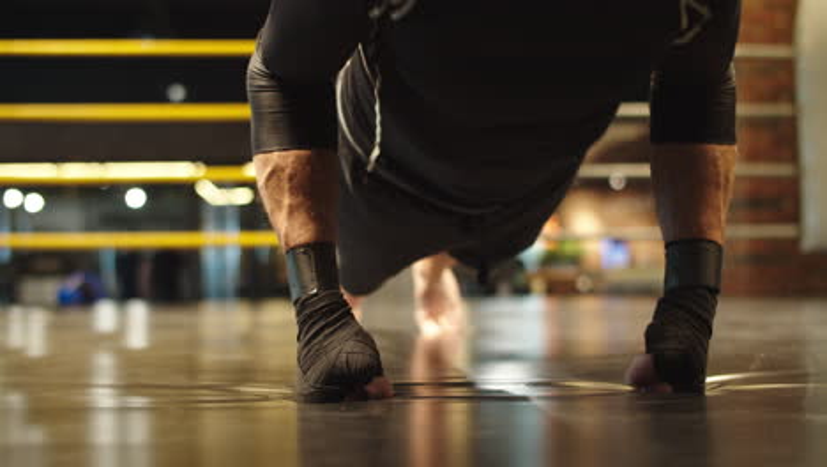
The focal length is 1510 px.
State how much farther from the camera the black athletic shorts at [424, 227] is than the surface at [578, 7]. Measure in meters.
Around 0.66 m.

How much distance lies between the surface at [338, 372] and the black athletic shorts at [424, 227], point to point, in meters?
Around 0.65 m.

The surface at [667, 177] to the surface at [488, 131], how far, in meters?
Around 0.27 m.

How far away does the surface at [667, 177] sit from the point where this was shot, in meters?
Around 2.23 m.

